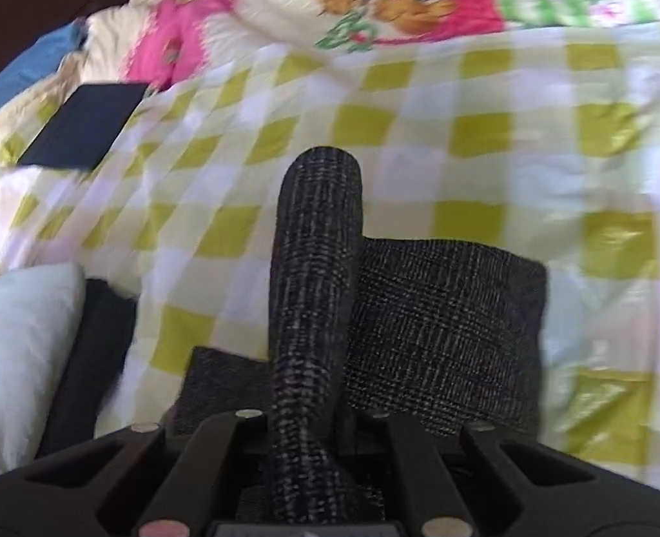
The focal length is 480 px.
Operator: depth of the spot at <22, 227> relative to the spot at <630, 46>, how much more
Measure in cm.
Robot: 23.7 cm
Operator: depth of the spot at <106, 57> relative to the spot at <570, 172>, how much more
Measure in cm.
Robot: 49.6 cm
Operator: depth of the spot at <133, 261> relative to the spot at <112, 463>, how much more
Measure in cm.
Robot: 39.8 cm
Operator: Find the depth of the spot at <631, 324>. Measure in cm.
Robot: 24.3 cm
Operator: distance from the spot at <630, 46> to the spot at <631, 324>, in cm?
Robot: 29.3 cm
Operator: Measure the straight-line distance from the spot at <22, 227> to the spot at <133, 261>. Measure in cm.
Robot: 27.9 cm
